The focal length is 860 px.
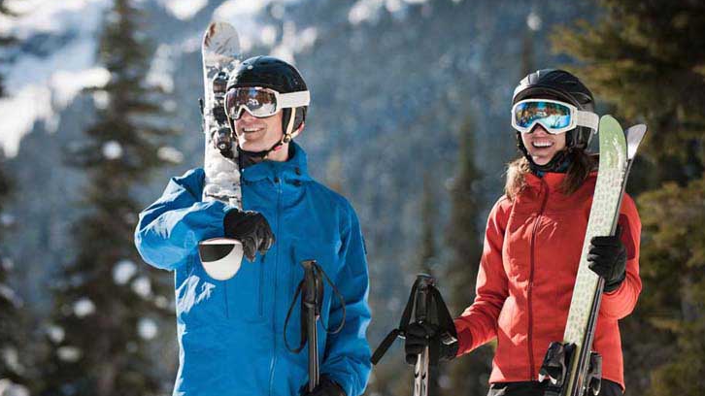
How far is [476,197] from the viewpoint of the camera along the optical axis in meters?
40.5

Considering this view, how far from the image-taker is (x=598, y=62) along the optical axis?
893 centimetres

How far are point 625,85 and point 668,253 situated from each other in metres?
1.76

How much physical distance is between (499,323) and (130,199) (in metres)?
20.0

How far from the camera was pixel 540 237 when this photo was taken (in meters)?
3.85

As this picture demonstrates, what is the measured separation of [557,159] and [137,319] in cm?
1925

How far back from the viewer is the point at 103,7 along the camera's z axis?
81.9 feet

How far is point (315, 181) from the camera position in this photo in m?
3.80

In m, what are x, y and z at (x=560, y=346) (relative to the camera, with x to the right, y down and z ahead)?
(0.86, 0.61, 3.54)

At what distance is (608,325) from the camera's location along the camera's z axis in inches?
147

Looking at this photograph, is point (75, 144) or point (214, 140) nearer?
point (214, 140)

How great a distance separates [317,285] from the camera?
3.42 m

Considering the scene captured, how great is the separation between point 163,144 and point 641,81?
55.3 ft

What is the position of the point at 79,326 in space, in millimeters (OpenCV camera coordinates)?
(-6963, 3277, 21869)

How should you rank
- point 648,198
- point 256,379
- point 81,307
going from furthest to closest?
point 81,307 > point 648,198 > point 256,379

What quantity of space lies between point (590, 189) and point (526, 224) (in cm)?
33

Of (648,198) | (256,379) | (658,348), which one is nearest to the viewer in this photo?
(256,379)

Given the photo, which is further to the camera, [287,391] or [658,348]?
[658,348]

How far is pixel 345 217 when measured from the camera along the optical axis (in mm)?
3742

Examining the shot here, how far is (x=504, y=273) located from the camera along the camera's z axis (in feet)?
13.5

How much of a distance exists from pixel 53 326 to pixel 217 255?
20.6 meters

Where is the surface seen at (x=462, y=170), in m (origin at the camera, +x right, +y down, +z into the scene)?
(5.41, -1.36, 42.12)

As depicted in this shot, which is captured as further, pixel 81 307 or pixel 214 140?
pixel 81 307
